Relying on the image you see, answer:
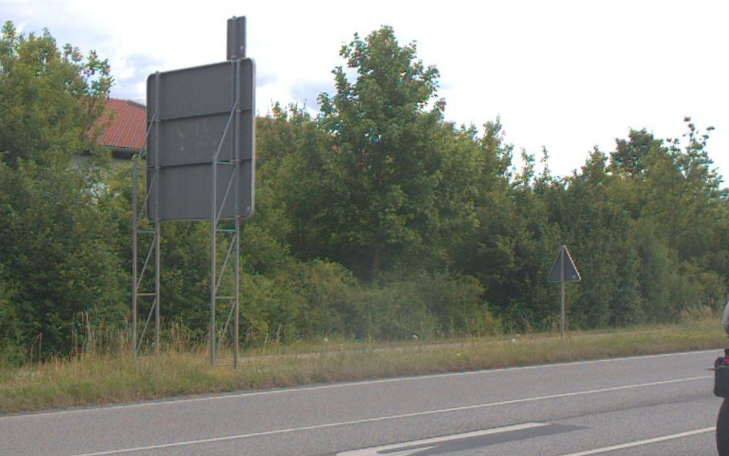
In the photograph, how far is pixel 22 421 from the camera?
14.1m

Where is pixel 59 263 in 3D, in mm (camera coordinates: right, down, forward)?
(-6042, 668, 24425)

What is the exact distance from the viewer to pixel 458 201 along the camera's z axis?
40779 millimetres

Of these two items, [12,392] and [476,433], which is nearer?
[476,433]

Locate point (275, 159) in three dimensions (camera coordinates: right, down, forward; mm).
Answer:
(-2756, -2023, 38380)

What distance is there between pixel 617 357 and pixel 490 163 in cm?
1567

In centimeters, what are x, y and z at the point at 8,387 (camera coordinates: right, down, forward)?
(-451, 193, 1554)

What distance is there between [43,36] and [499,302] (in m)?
15.6

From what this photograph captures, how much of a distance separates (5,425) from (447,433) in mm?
4930

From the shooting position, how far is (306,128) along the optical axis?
34521 millimetres

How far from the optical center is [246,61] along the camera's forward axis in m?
19.8

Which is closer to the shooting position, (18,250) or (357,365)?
(357,365)

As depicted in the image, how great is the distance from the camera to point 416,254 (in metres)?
36.7

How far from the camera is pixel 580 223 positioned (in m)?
40.6

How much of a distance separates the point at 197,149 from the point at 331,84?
15167 mm

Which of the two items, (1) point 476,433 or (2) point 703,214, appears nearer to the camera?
(1) point 476,433

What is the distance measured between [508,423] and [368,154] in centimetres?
2134

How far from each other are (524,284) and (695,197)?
44.6 feet

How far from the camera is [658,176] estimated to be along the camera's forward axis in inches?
1908

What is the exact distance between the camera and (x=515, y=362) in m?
23.2

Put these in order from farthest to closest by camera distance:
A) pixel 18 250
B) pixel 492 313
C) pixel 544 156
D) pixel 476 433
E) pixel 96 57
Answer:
1. pixel 544 156
2. pixel 492 313
3. pixel 96 57
4. pixel 18 250
5. pixel 476 433

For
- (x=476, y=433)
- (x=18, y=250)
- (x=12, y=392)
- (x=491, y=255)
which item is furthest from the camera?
(x=491, y=255)

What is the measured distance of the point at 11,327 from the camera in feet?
77.8
